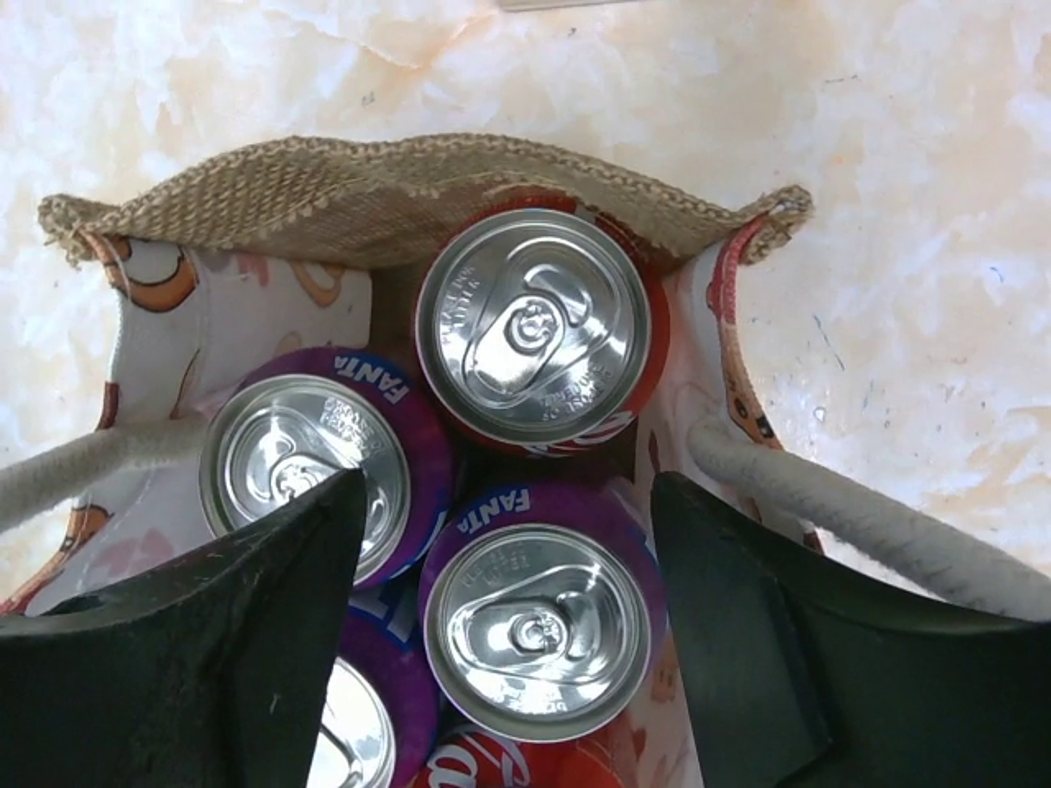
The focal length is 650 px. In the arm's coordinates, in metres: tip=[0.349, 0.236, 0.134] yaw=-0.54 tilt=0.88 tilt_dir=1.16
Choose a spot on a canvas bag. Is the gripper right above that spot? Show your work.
Canvas bag: at (286, 245)
Where the gripper would land: (516, 480)
Offset right in the image: about -0.057 m
Offset up in the image: about 0.058 m
Image right, in the arm's axes = (cos(yaw), sin(yaw)) = (cos(-0.54), sin(-0.54)) = (0.858, -0.514)
Image up, in the arm's axes = (-sin(yaw), cos(yaw)) = (0.514, 0.858)
Move = offset right * image right + offset up * image up = -0.057 * (0.858, -0.514) + 0.058 * (0.514, 0.858) = (-0.019, 0.079) m
Goal = tip + move = (0.349, 0.236) + (-0.019, 0.079) = (0.330, 0.315) m
Length of the move = sqrt((-0.019)^2 + 0.079^2) = 0.081 m
Lined up (within 0.02 m)? 0.081 >= 0.02, so no
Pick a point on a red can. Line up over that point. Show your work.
Red can: at (472, 755)
Where the gripper would land: (516, 480)
Offset right in the image: about -0.012 m
Offset up in the image: about -0.072 m
Image right, in the arm's axes = (cos(yaw), sin(yaw)) = (cos(-0.54), sin(-0.54)) = (0.858, -0.514)
Image up, in the arm's axes = (-sin(yaw), cos(yaw)) = (0.514, 0.858)
Move = offset right * image right + offset up * image up = -0.012 * (0.858, -0.514) + (-0.072) * (0.514, 0.858) = (-0.047, -0.056) m
Goal = tip + move = (0.349, 0.236) + (-0.047, -0.056) = (0.302, 0.180) m
Length of the move = sqrt((-0.047)^2 + (-0.056)^2) = 0.073 m
Already lined up (within 0.02 m)? 0.073 >= 0.02, so no
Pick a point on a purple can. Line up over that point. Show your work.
Purple can: at (319, 411)
Where the gripper would land: (516, 480)
Offset right in the image: about -0.044 m
Offset up in the image: about 0.018 m
Image right, in the arm's axes = (cos(yaw), sin(yaw)) = (cos(-0.54), sin(-0.54)) = (0.858, -0.514)
Image up, in the arm's axes = (-sin(yaw), cos(yaw)) = (0.514, 0.858)
Move = offset right * image right + offset up * image up = -0.044 * (0.858, -0.514) + 0.018 * (0.514, 0.858) = (-0.028, 0.038) m
Goal = tip + move = (0.349, 0.236) + (-0.028, 0.038) = (0.321, 0.274) m
Length of the move = sqrt((-0.028)^2 + 0.038^2) = 0.047 m
Already lined up (within 0.02 m)? 0.047 >= 0.02, so no
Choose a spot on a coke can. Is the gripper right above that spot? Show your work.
Coke can: at (542, 324)
Where the gripper would land: (516, 480)
Offset right in the image: about 0.008 m
Offset up in the image: about 0.037 m
Image right, in the arm's axes = (cos(yaw), sin(yaw)) = (cos(-0.54), sin(-0.54)) = (0.858, -0.514)
Image up, in the arm's axes = (-sin(yaw), cos(yaw)) = (0.514, 0.858)
Move = offset right * image right + offset up * image up = 0.008 * (0.858, -0.514) + 0.037 * (0.514, 0.858) = (0.026, 0.028) m
Goal = tip + move = (0.349, 0.236) + (0.026, 0.028) = (0.375, 0.264) m
Length of the move = sqrt(0.026^2 + 0.028^2) = 0.038 m
Lined up (within 0.02 m)? 0.038 >= 0.02, so no
